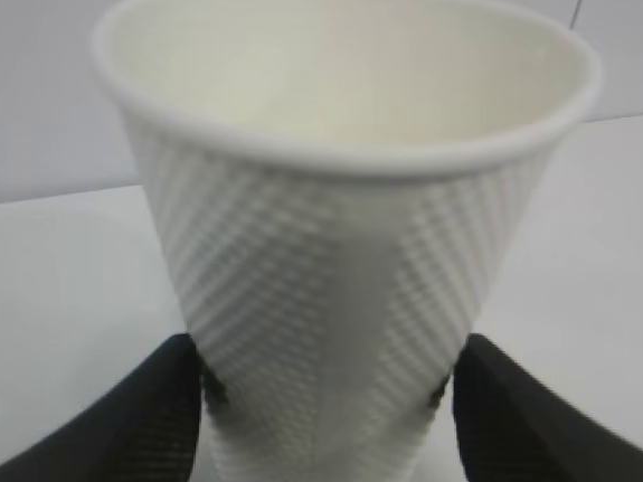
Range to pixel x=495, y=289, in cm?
~26.2 centimetres.
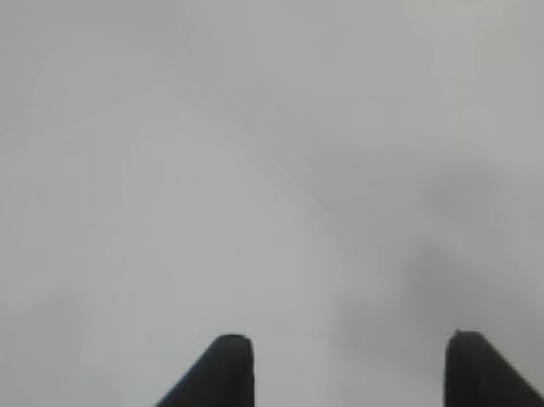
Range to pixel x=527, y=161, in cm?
~39.3 centimetres.
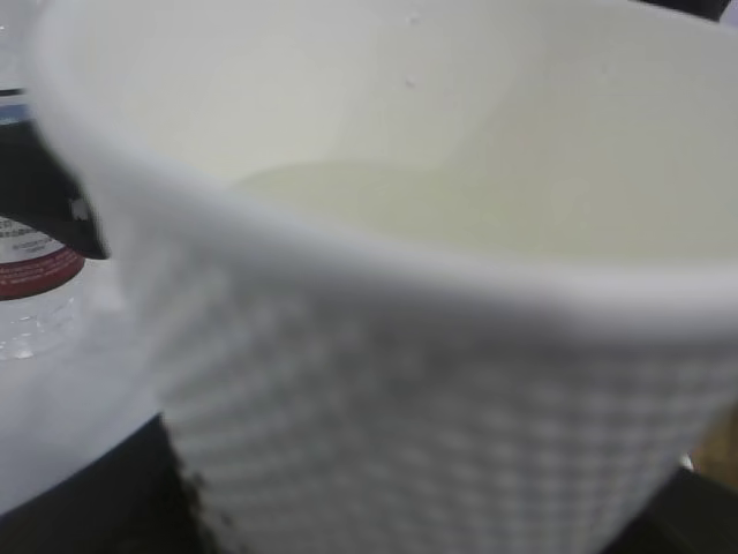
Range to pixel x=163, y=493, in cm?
~7.6 centimetres.
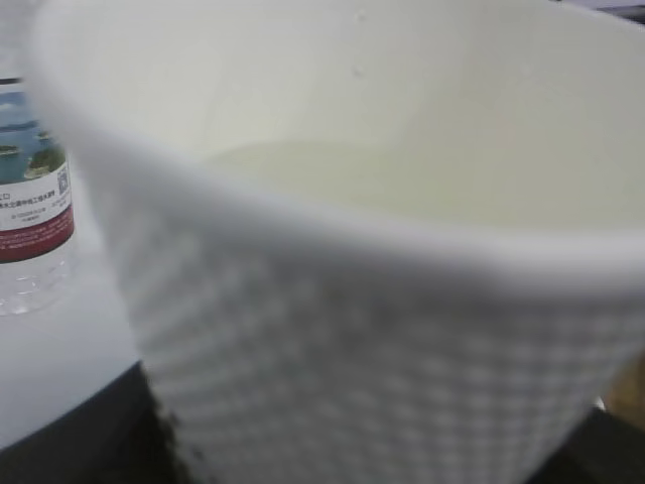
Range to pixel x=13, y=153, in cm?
~24.5 centimetres.
